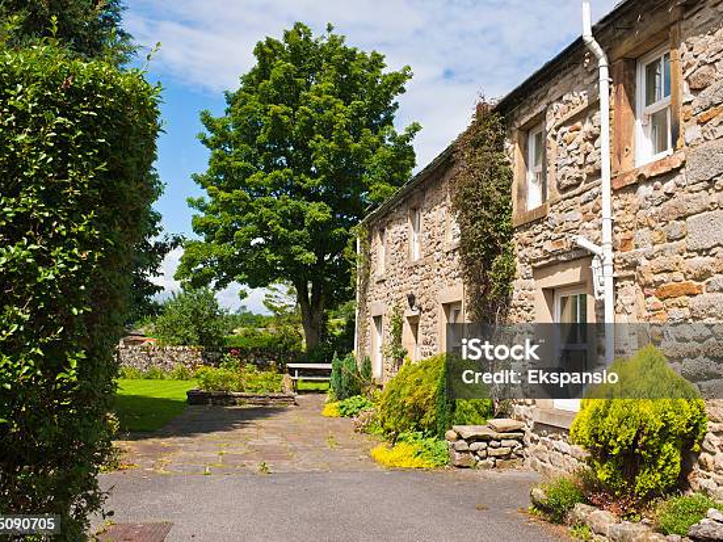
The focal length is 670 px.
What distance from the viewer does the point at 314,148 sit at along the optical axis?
85.8ft

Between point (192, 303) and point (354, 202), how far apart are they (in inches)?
504

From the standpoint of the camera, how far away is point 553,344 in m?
9.22

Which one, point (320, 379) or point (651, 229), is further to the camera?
point (320, 379)

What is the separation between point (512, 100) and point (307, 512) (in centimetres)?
690

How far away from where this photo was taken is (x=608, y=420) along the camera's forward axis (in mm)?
6014

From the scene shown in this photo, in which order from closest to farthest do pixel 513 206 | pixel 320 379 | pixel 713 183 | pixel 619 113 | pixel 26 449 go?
pixel 26 449 → pixel 713 183 → pixel 619 113 → pixel 513 206 → pixel 320 379

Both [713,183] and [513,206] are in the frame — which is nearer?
[713,183]

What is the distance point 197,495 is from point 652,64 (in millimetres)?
7145

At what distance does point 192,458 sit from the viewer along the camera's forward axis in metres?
10.3

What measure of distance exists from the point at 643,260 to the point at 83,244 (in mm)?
5565

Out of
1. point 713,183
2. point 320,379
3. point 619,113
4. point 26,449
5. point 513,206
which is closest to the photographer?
point 26,449

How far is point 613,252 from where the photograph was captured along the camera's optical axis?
762cm

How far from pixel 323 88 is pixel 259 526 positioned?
73.2ft

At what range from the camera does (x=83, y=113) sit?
14.1 ft

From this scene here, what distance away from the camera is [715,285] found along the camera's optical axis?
240 inches

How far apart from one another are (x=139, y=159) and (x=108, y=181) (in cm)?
39

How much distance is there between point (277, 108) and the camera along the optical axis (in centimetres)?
2597

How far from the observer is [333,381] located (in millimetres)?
19581

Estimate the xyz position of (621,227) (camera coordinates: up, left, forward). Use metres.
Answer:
(0.49, -2.93, 7.52)

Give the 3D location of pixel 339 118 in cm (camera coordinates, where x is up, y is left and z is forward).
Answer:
(589, 86, 2599)

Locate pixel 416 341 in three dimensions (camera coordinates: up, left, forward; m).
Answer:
(-1.66, -1.29, 15.65)

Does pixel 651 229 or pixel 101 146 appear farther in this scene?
pixel 651 229
